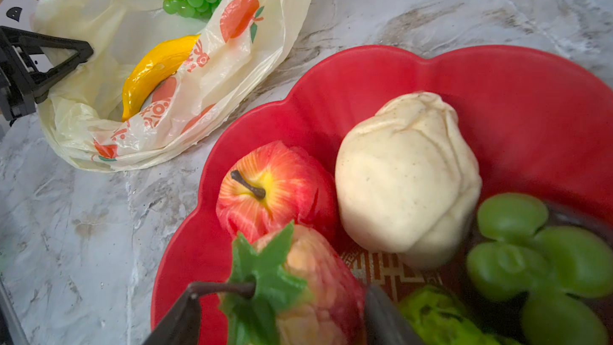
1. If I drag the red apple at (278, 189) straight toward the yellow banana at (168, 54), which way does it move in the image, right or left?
left
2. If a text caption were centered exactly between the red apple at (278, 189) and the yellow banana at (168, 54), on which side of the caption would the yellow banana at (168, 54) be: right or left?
left
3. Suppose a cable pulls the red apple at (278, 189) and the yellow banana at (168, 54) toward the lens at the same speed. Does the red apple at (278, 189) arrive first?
yes
